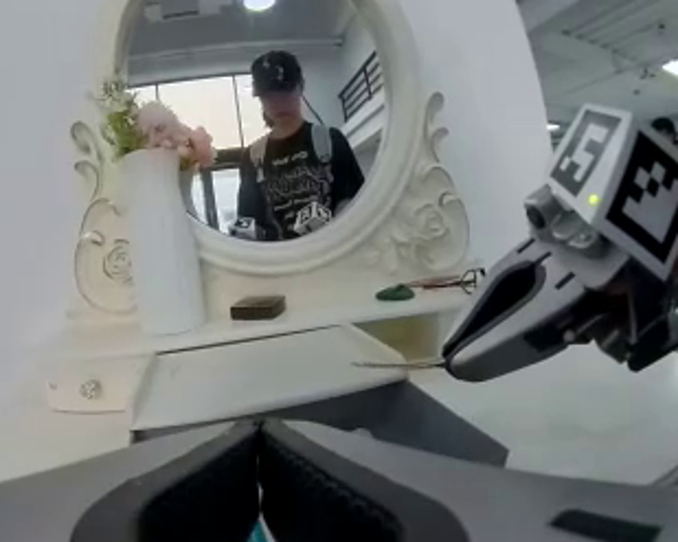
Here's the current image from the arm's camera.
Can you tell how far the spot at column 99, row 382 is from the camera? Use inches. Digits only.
12.5

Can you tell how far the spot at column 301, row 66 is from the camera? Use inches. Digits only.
20.0

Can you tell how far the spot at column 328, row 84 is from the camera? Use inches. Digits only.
20.6

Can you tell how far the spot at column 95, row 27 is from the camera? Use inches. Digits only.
13.9

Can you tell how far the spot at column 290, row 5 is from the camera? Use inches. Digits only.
19.1

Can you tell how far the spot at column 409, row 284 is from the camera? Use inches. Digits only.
21.3

